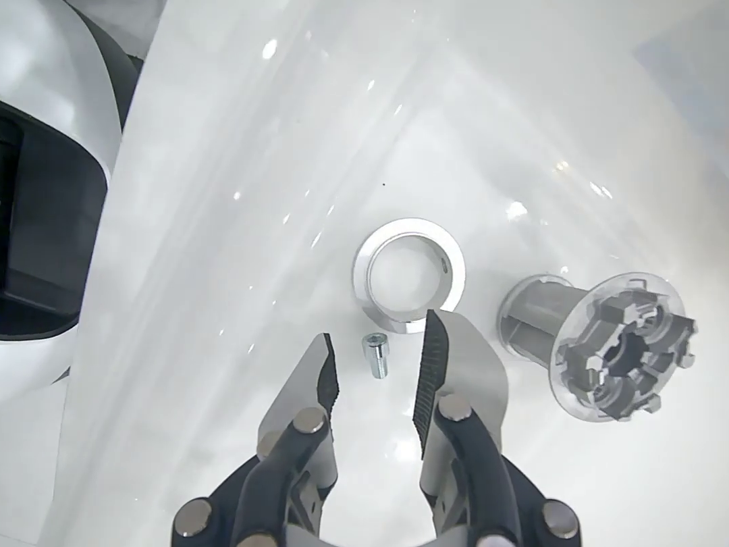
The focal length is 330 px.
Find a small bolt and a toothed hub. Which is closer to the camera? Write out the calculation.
Small bolt: pixel (375, 357), depth ≈ 16.3 cm
Toothed hub: pixel (603, 353), depth ≈ 10.8 cm
Compare the depths: 10.8 < 16.3
Answer: toothed hub
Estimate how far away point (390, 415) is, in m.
0.180
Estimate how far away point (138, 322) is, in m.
0.144
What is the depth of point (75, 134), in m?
0.348
